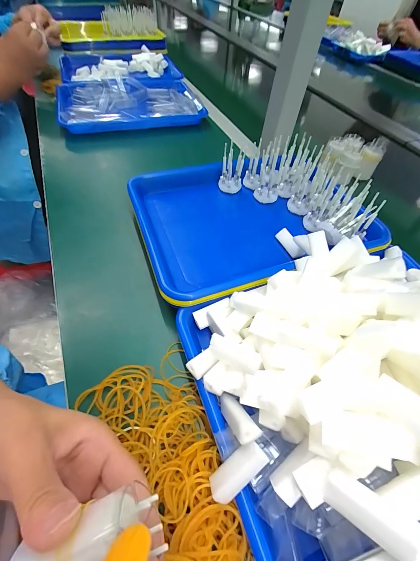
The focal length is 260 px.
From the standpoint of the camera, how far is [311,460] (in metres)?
0.17

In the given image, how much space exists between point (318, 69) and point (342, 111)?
64.6 cm

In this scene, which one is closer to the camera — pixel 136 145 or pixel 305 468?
pixel 305 468

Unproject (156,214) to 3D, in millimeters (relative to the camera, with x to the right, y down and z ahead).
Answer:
(-81, -99, 391)

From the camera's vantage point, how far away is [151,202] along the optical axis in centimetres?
41.6

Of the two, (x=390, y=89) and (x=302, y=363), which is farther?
(x=390, y=89)

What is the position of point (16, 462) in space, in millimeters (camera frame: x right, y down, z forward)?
(-100, 94, 133)

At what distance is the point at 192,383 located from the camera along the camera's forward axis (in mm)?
264

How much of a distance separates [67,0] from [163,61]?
32.66 inches

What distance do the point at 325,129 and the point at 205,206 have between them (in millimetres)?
798

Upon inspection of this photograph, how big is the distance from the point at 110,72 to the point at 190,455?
100.2 cm

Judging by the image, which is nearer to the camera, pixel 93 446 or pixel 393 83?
pixel 93 446

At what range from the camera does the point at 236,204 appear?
43.2 centimetres

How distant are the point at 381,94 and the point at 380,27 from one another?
31.5 cm

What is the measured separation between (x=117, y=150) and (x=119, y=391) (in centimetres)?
49.5

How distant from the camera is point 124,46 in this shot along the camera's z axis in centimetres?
87.5

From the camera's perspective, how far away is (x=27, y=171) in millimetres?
743

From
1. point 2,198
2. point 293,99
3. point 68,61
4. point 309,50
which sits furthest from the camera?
point 68,61

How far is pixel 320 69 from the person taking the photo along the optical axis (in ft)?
4.31

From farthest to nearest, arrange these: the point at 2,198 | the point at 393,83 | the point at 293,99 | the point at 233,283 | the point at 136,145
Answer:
1. the point at 393,83
2. the point at 2,198
3. the point at 136,145
4. the point at 293,99
5. the point at 233,283

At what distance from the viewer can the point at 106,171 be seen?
50.7 centimetres

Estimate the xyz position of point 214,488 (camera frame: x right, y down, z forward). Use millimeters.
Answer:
(3, 149, 185)

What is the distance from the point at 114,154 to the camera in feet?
1.76
